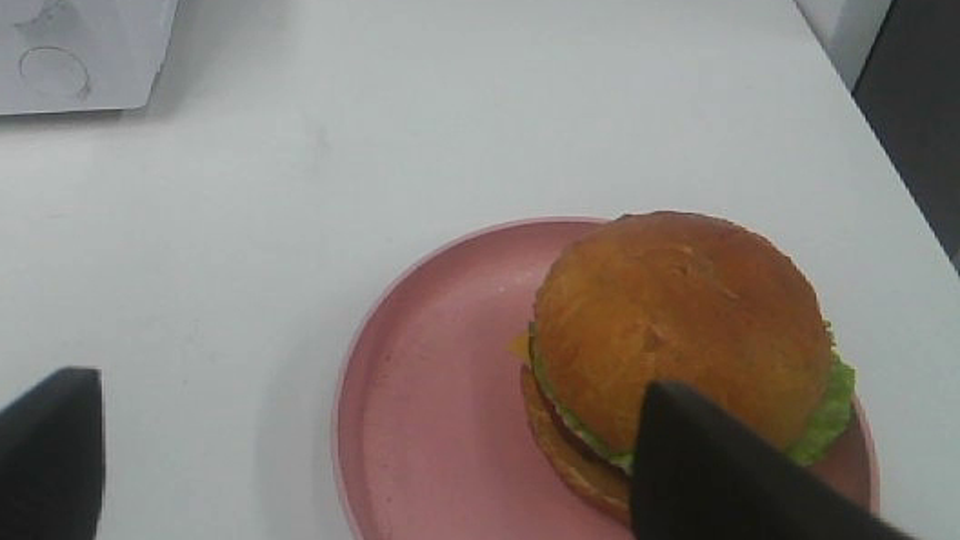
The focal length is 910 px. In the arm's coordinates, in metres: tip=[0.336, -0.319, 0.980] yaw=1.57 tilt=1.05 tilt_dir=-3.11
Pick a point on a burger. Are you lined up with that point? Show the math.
Burger: pixel (679, 333)
Where the gripper would land, going straight down: below the image
Gap right in the image: about 0.096 m
Gap up in the image: about 0.104 m
Image right, in the arm's axes = (cos(yaw), sin(yaw)) = (cos(1.57), sin(1.57)) = (0.001, 1.000)
Image up, in the arm's axes = (-sin(yaw), cos(yaw)) = (-1.000, 0.001)
Move = gap right * image right + gap up * image up = 0.096 * (0.001, 1.000) + 0.104 * (-1.000, 0.001) = (-0.104, 0.096) m
New position = tip + move = (0.336, -0.319) + (-0.104, 0.096) = (0.232, -0.223) m
Distance to move = sqrt((-0.104)^2 + 0.096^2) = 0.142 m
Lined up (within 0.02 m)? 0.142 >= 0.02, so no
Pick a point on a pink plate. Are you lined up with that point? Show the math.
Pink plate: pixel (433, 455)
Where the gripper would land, going straight down: below the image
Gap right in the image: about 0.017 m
Gap up in the image: about 0.105 m
Image right, in the arm's axes = (cos(yaw), sin(yaw)) = (cos(1.57), sin(1.57)) = (0.001, 1.000)
Image up, in the arm's axes = (-sin(yaw), cos(yaw)) = (-1.000, 0.001)
Move = gap right * image right + gap up * image up = 0.017 * (0.001, 1.000) + 0.105 * (-1.000, 0.001) = (-0.105, 0.017) m
New position = tip + move = (0.336, -0.319) + (-0.105, 0.017) = (0.231, -0.302) m
Distance to move = sqrt((-0.105)^2 + 0.017^2) = 0.106 m
Lined up (within 0.02 m)? 0.106 >= 0.02, so no
